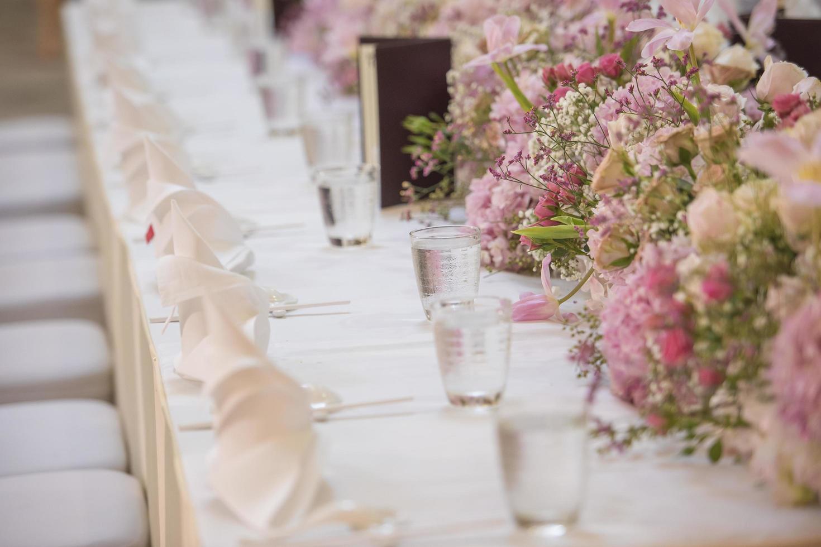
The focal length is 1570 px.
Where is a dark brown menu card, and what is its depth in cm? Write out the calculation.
Position in the image: (396, 100)
Endpoints: (383, 206), (408, 39)
Size in pixels = sqrt((408 - 383)^2 + (206 - 39)^2) = 169 px
Actual size: about 22.6 cm
Depth = focal length * actual size / size in pixels = 1570 * 22.6 / 169 = 210.0 cm
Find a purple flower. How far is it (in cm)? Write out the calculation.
Position in the image: (503, 41)
Endpoints: (466, 65), (520, 27)
Size in pixels = sqrt((520 - 466)^2 + (65 - 27)^2) = 66 px
Actual size: about 7.4 cm
Depth = focal length * actual size / size in pixels = 1570 * 7.4 / 66 = 176.0 cm
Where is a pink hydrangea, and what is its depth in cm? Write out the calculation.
Position in the image: (644, 322)
Endpoints: (625, 399), (663, 244)
Size in pixels = sqrt((663 - 625)^2 + (399 - 244)^2) = 160 px
Actual size: about 12.8 cm
Depth = focal length * actual size / size in pixels = 1570 * 12.8 / 160 = 125.6 cm
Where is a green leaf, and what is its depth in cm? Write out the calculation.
Position in the image: (549, 232)
Endpoints: (513, 232), (578, 233)
Size in pixels = sqrt((578 - 513)^2 + (233 - 232)^2) = 65 px
Actual size: about 6.2 cm
Depth = focal length * actual size / size in pixels = 1570 * 6.2 / 65 = 149.8 cm
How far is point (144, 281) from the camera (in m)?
1.77
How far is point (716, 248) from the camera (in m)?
1.21
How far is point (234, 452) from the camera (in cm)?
118.2
